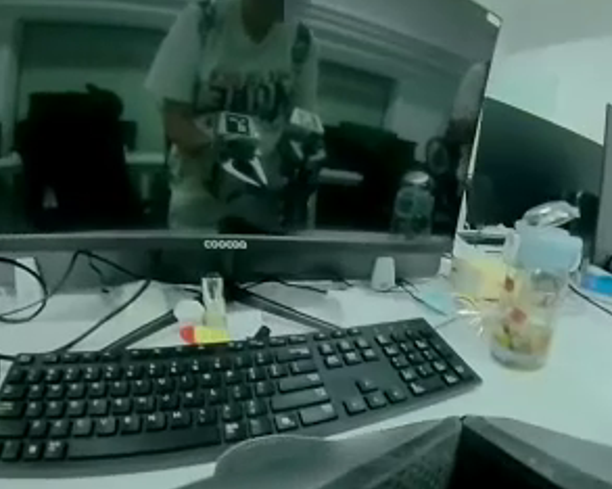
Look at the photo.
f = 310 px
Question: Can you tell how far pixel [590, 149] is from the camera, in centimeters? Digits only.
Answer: 77.4

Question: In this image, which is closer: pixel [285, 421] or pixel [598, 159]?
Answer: pixel [285, 421]

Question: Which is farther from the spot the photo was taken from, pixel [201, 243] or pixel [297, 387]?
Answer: pixel [201, 243]

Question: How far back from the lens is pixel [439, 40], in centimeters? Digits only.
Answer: 33.8

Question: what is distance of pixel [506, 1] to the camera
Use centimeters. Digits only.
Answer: 266.2

